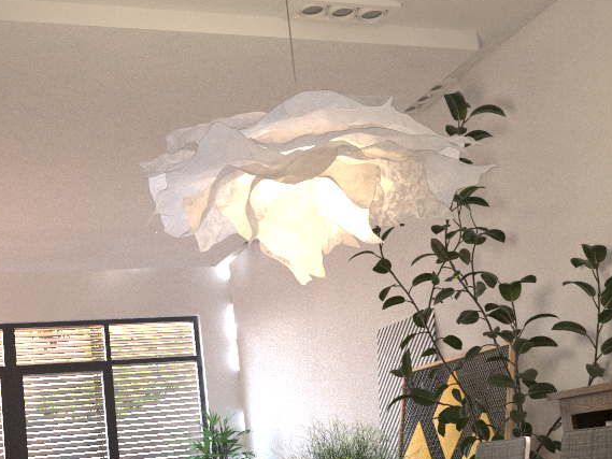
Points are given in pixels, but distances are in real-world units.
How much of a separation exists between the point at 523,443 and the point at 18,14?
3.55m

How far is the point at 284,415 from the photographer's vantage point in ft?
33.5

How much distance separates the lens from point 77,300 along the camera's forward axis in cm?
1102

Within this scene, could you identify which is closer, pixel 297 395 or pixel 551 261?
pixel 551 261

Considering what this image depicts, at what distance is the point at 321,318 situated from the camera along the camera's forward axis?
931 cm

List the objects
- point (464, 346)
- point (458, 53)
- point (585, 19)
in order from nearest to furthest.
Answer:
point (585, 19)
point (458, 53)
point (464, 346)

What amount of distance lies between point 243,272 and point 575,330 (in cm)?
638

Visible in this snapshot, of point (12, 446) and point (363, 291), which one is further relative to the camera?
point (12, 446)

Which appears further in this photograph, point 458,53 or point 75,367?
point 75,367

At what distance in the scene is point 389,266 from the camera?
635cm

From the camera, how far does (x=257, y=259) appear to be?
35.9ft

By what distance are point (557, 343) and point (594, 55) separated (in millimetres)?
1727

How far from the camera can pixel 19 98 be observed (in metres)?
6.14

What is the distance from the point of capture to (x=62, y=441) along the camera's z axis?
10669 millimetres

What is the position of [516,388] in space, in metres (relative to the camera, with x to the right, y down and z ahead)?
(1.21, 0.92, 5.49)

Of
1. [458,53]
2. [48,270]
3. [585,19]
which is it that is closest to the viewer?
[585,19]

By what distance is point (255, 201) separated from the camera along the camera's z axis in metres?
3.20

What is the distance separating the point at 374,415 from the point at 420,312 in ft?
7.50

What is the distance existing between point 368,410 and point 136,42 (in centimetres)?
414

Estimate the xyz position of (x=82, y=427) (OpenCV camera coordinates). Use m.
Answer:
(-2.61, 2.30, 10.80)

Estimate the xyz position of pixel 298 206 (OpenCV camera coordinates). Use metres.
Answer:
(-0.02, -0.07, 2.85)

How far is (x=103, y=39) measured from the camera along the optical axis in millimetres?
5528

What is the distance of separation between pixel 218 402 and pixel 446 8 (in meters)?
6.61
